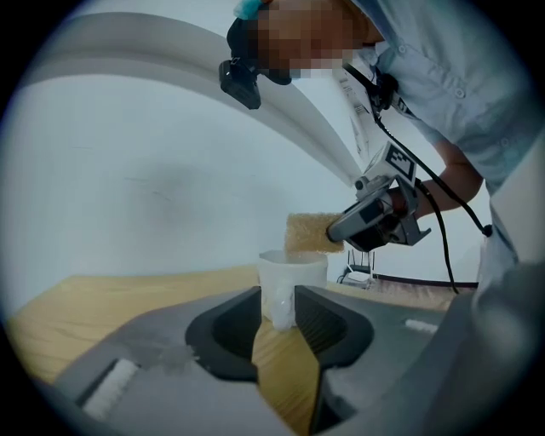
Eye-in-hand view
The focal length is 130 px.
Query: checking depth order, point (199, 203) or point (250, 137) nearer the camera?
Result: point (199, 203)
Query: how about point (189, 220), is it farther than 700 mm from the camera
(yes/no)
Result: no
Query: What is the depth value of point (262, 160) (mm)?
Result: about 505 mm
